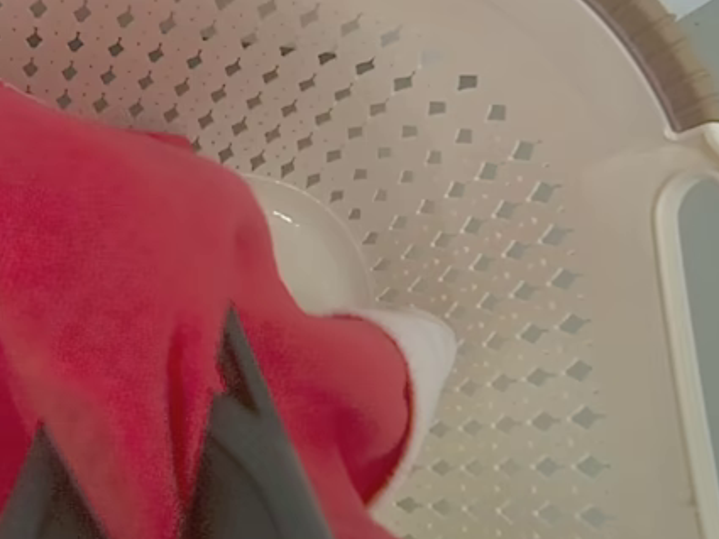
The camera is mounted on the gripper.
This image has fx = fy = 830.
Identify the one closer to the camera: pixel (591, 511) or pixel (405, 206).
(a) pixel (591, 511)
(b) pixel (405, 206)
(a) pixel (591, 511)

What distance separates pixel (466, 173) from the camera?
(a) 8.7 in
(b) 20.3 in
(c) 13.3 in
(a) 8.7 in

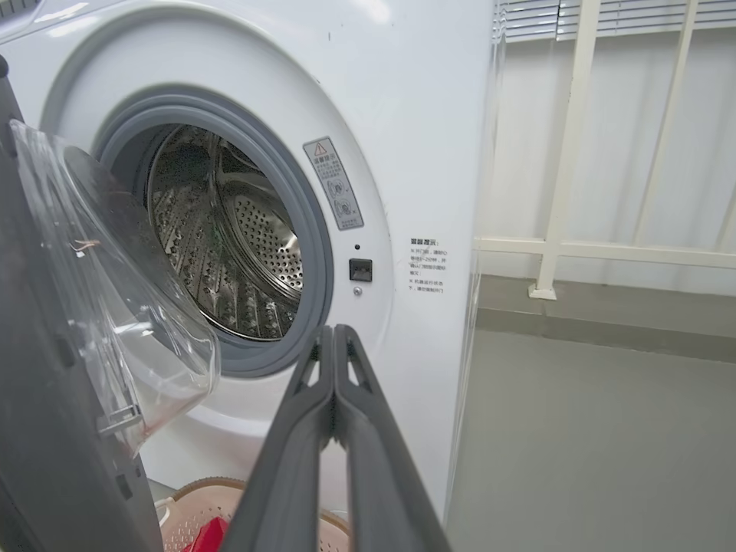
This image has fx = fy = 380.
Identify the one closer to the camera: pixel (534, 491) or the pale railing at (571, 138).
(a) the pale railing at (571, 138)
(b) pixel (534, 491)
(b) pixel (534, 491)

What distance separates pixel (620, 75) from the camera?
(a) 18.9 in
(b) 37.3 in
(b) 37.3 in

